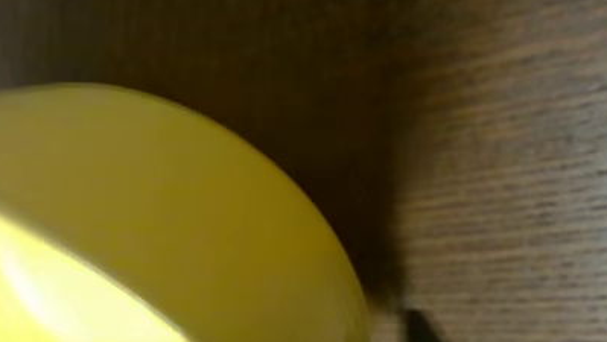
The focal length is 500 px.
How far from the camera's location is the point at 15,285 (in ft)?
0.41

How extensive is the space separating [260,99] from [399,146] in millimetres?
27

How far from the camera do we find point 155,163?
74 mm

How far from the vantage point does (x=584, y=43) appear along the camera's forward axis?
69 millimetres

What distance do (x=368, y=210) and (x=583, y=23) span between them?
49 millimetres

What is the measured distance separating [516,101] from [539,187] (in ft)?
0.05

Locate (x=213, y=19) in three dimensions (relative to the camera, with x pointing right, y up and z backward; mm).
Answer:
(-16, 27, -87)

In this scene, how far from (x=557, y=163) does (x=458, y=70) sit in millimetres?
23

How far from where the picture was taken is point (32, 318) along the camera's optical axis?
0.422 ft

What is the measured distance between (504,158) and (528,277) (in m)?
0.03

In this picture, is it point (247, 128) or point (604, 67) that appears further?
point (247, 128)

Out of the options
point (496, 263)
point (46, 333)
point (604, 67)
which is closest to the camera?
point (604, 67)

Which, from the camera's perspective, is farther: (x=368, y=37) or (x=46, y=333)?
(x=46, y=333)

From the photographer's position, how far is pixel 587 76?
0.07 meters

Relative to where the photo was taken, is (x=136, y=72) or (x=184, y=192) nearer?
(x=184, y=192)

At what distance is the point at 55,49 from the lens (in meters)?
0.10

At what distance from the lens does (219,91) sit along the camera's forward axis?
94mm

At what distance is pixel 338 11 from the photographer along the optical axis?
7.9 cm

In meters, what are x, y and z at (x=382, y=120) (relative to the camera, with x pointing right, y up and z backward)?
(0.014, 0.009, -0.086)

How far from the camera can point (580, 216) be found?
8.2 centimetres

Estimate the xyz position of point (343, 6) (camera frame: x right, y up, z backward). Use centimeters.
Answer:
(0.6, 2.6, -7.8)

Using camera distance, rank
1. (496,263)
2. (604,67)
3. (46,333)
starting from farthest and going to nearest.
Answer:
(46,333) → (496,263) → (604,67)

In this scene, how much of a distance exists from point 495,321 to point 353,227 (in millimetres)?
35
